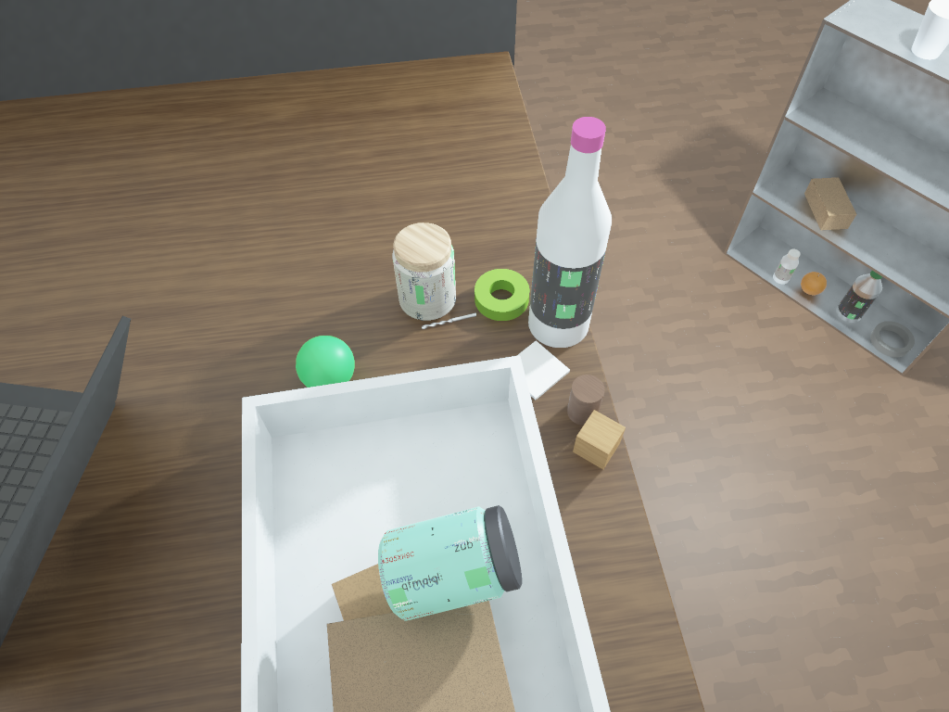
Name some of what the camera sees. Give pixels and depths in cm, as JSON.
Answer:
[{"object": "jar", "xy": [424, 271], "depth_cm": 82.2}]

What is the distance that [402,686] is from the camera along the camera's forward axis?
2.003ft

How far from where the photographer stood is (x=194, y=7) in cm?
107.2

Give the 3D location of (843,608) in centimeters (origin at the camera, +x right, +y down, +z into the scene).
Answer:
(80.5, 55.0, 156.1)

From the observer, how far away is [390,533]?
637 millimetres

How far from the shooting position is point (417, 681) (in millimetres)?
614

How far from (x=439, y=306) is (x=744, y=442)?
1184mm

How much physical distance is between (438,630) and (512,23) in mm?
954

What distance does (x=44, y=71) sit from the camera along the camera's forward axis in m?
1.12

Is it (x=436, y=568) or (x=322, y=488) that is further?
(x=322, y=488)

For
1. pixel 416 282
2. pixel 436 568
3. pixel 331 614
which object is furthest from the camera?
pixel 416 282

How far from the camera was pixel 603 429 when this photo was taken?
774 mm

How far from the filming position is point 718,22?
2.77 m

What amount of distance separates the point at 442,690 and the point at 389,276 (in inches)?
20.42

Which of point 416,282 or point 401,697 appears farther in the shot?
point 416,282

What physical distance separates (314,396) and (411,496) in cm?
14.9

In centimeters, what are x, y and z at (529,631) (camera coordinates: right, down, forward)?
(5.3, 26.7, 69.4)

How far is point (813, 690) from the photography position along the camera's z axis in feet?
4.83
